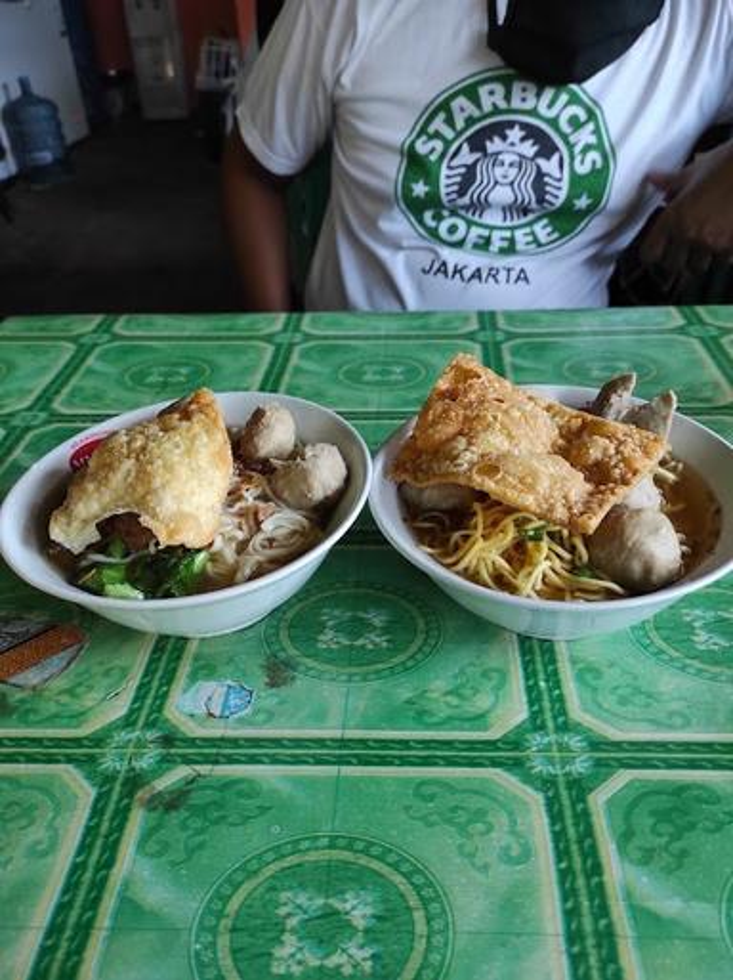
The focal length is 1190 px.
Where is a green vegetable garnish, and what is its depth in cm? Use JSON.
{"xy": [144, 574], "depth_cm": 62.2}
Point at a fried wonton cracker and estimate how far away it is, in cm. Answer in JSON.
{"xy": [523, 447], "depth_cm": 63.2}
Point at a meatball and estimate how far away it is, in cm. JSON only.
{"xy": [636, 549], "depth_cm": 59.6}
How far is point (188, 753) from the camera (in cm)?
57.9
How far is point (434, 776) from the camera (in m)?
0.563
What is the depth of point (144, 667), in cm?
62.7
